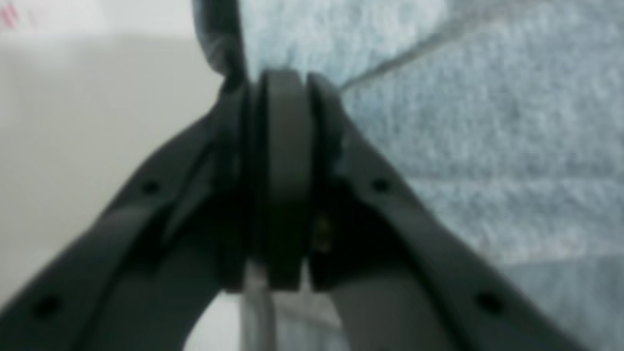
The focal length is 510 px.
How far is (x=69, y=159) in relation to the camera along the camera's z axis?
0.18 metres

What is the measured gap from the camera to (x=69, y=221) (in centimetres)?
17.5

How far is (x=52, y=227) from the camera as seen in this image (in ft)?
0.57

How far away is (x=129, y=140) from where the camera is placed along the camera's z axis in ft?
0.58

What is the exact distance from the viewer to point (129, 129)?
0.586ft

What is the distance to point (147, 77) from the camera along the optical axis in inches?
7.18

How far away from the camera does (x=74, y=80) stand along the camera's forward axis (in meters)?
0.18

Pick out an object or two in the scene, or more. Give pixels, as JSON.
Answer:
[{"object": "T-shirt", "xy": [602, 101]}]
